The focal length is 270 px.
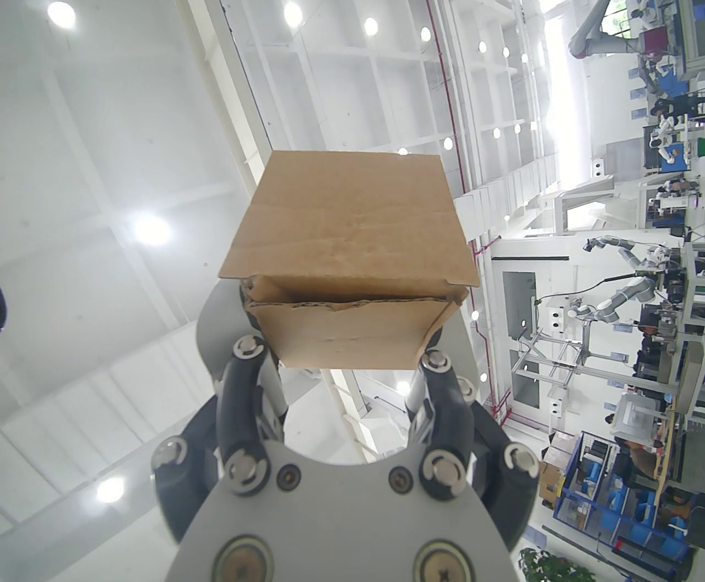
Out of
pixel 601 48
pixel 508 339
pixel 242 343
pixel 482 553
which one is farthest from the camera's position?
pixel 508 339

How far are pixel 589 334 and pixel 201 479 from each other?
5.714 m

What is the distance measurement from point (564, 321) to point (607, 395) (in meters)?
1.446

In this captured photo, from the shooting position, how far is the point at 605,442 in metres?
4.143

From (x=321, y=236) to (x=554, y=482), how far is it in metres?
6.053

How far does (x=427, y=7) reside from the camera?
3.341m

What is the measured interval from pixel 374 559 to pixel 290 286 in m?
0.073

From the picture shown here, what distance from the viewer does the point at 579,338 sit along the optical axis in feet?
13.899

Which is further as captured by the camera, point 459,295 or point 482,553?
point 459,295

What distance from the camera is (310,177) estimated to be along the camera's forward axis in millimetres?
109

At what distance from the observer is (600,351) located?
4062 millimetres

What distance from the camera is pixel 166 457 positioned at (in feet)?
0.221

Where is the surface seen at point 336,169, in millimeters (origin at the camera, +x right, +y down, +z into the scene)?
(-3, -53, 111)

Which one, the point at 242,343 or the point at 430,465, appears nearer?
the point at 430,465

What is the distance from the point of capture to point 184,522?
5.9 centimetres

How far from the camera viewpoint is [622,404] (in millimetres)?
3433

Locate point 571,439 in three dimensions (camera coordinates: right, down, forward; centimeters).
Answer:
(440.1, 280.1, 477.0)

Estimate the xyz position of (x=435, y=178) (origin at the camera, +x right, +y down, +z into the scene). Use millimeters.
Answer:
(38, -48, 107)

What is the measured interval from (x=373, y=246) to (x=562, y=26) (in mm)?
6696

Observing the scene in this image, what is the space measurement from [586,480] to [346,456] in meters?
3.991

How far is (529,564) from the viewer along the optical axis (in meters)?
3.343

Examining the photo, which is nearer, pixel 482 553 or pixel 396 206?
pixel 482 553

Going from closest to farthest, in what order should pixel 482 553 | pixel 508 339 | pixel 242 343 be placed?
pixel 482 553
pixel 242 343
pixel 508 339
